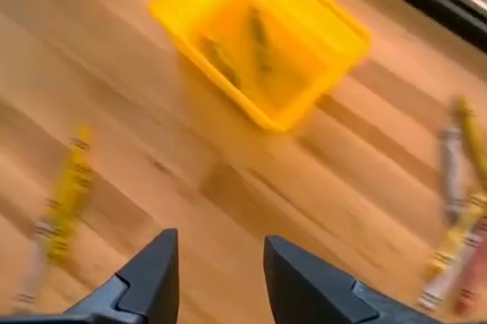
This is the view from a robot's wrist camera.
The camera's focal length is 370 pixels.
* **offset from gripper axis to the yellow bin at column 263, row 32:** right by 5.5 cm and up by 6.9 cm
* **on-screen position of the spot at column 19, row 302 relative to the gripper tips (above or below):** below
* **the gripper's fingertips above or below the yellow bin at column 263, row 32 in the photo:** below
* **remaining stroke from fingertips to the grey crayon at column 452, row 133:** 23.7 cm
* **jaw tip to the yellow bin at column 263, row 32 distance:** 30.2 cm
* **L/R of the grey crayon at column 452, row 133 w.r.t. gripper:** right
